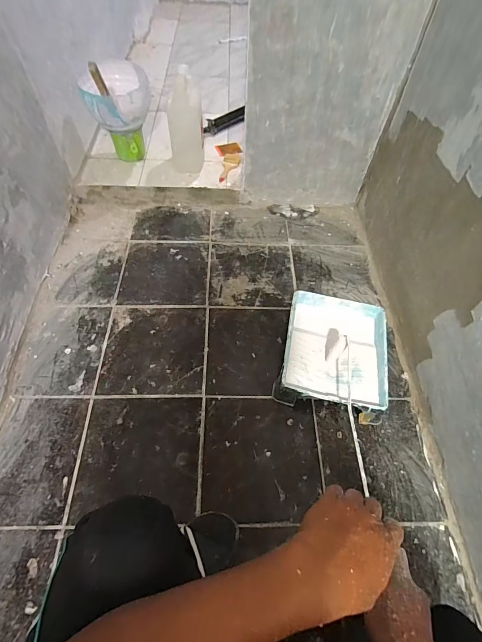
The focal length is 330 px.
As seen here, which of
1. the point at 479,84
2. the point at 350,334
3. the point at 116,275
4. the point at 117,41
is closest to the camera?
the point at 479,84

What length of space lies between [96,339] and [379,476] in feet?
2.889

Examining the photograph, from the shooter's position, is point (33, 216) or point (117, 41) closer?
point (33, 216)

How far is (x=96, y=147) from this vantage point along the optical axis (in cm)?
143.6

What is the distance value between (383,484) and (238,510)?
0.365m

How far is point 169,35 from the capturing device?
2.121 metres

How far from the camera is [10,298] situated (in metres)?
0.937

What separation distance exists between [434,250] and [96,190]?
4.013 feet

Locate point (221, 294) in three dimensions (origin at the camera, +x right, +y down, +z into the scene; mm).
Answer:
(-66, -91, 1109)

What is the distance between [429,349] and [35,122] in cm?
138.3

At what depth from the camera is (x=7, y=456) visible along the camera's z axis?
2.676 ft

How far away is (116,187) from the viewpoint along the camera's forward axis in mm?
1315

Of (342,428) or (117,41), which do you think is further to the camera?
(117,41)

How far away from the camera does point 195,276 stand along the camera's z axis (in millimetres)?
1151

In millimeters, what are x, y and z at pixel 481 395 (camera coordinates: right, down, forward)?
(515, 161, 699)

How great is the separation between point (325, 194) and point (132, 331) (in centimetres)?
94.2

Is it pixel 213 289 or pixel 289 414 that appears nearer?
pixel 289 414

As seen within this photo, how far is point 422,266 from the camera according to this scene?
915 mm

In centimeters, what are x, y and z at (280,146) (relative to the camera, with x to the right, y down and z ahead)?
(14.2, -62.7, 117.3)

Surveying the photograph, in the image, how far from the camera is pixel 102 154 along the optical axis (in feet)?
4.628

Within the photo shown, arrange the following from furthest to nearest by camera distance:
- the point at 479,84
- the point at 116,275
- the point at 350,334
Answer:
the point at 116,275 > the point at 350,334 > the point at 479,84

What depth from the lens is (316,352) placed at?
38.31 inches

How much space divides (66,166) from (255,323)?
0.948 metres
